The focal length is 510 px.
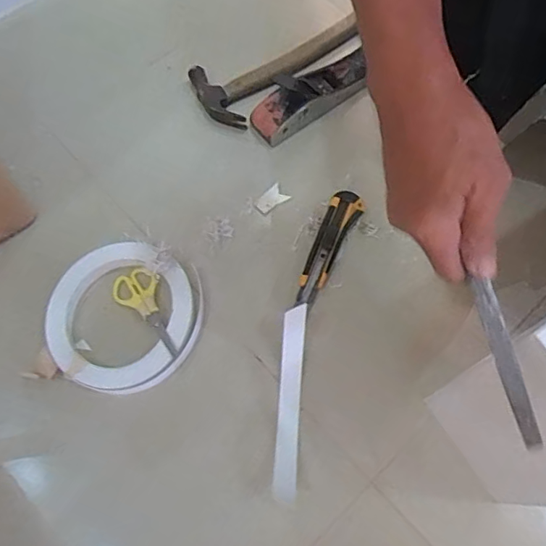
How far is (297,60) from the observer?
2.369 feet

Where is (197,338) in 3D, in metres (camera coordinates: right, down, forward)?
(-0.085, 0.074, 0.568)

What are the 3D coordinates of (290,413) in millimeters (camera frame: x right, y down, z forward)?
(19, 147, 531)

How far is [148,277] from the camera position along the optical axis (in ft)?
1.925

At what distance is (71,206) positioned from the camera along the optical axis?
25.42 inches

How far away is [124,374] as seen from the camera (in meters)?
0.533

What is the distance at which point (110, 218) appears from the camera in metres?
0.645

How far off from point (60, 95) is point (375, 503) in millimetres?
646

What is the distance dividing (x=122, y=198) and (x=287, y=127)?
0.232 meters

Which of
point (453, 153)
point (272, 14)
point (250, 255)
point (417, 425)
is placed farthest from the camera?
point (272, 14)

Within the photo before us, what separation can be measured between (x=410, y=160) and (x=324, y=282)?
28.9cm

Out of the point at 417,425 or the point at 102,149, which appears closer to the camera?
the point at 417,425

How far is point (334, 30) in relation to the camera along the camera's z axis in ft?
2.390

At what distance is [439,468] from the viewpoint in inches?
20.93

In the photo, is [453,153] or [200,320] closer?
[453,153]

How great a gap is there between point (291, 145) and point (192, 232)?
6.89 inches

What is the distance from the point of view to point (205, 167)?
0.663 m

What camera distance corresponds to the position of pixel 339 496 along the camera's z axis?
515 millimetres

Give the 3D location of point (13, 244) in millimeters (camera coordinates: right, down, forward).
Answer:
(-313, -34, 610)

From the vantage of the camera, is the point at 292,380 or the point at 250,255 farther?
the point at 250,255

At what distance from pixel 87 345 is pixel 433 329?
39.0 centimetres

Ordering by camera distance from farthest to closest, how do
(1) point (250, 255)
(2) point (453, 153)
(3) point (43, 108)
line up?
(3) point (43, 108) → (1) point (250, 255) → (2) point (453, 153)

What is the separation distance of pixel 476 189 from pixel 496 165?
1.8 centimetres
